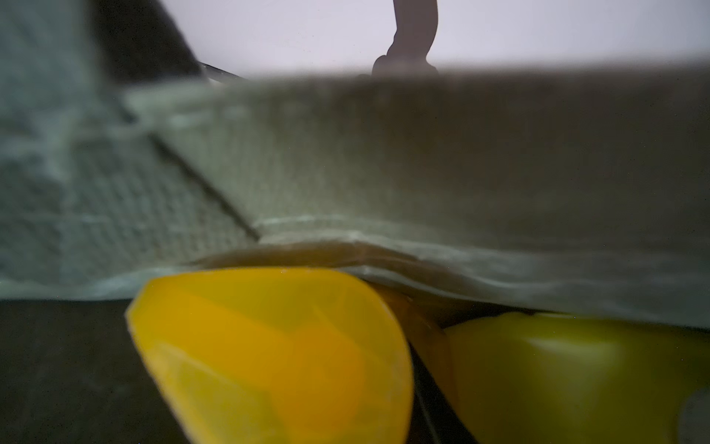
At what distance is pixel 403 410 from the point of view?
5.9cm

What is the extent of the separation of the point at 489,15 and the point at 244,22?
0.382 metres

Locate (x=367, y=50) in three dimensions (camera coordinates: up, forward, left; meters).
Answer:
(0.219, 0.358, -0.031)

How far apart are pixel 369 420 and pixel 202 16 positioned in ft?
2.046

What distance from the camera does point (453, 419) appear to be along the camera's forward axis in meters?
0.057

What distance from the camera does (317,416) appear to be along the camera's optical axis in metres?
0.061

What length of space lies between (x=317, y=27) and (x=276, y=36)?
0.298 ft

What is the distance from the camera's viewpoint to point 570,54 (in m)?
0.254

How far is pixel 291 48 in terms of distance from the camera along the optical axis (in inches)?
16.52

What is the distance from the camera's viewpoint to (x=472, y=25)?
0.276m

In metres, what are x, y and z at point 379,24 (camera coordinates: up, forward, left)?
(0.230, 0.324, -0.044)

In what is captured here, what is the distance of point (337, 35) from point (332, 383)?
41.2 cm

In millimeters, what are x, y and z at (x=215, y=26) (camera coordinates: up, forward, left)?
(329, 470, 248)

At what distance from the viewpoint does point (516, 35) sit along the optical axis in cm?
26.4

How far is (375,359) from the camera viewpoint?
0.208 feet

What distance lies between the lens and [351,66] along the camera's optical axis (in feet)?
1.276
